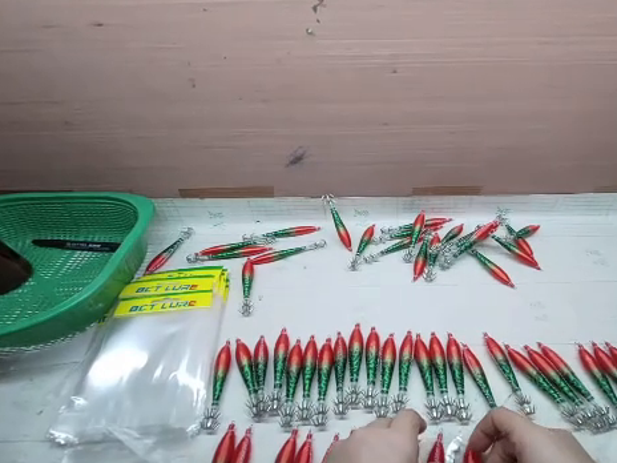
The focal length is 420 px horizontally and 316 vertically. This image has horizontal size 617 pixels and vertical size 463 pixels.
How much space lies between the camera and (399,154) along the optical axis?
1.607 ft

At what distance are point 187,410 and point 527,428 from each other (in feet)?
0.94

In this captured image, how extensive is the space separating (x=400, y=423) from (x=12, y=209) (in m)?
0.60

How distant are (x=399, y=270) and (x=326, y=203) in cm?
15.7

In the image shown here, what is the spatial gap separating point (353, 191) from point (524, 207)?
0.25 m

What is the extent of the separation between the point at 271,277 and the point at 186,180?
201 mm

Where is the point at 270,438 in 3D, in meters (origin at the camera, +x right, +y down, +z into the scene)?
(-0.029, 0.233, 0.368)

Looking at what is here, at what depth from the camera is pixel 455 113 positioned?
0.43 m

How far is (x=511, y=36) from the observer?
0.35m

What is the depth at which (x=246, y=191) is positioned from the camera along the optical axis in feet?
1.90

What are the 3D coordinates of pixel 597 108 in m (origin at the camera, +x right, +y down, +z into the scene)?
(0.311, -0.177, 0.400)

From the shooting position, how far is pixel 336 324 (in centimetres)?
45.2

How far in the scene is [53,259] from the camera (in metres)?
0.63

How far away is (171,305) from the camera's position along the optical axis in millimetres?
494

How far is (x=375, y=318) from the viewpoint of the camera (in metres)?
0.45

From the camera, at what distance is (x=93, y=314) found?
0.49 meters

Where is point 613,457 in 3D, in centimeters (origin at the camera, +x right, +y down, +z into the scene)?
(24.8, 24.5, 30.1)
